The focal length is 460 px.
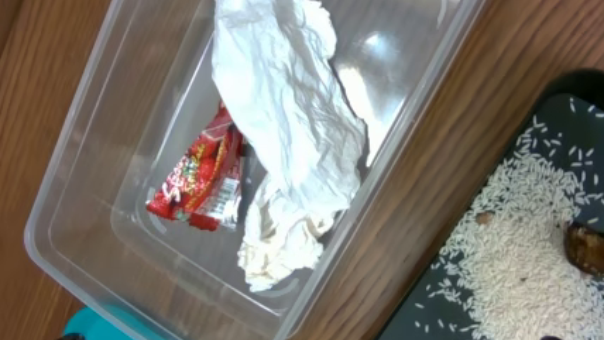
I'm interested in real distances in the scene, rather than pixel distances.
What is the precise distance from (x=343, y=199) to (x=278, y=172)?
5.0 cm

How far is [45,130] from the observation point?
42.2cm

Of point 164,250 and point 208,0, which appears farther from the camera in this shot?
point 164,250

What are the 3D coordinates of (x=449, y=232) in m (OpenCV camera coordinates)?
(0.106, 0.045, 0.327)

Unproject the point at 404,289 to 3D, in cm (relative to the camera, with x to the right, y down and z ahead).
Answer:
(7.7, 9.1, 34.1)

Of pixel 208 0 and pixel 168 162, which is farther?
pixel 168 162

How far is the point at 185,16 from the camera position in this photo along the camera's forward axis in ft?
1.16

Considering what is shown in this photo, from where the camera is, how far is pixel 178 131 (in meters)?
0.38

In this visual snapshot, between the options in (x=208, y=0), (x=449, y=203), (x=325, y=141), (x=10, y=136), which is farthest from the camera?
(x=10, y=136)

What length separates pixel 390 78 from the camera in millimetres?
335

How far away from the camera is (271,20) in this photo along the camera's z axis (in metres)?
0.29

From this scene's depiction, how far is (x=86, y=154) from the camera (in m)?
0.31

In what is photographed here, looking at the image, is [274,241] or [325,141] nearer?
[325,141]

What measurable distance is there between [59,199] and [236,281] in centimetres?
14.6

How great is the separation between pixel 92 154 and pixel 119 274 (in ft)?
0.41

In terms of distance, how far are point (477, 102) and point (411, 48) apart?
0.06 metres

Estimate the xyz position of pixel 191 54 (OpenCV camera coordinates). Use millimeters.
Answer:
(-88, -91, 369)

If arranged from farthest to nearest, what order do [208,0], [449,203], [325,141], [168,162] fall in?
[168,162]
[208,0]
[449,203]
[325,141]

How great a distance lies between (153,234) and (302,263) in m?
0.15

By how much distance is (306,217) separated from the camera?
0.32 m

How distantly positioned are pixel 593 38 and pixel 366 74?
150 millimetres

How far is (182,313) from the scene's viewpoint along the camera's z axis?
0.39 m

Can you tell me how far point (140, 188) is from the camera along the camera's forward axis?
1.282 ft
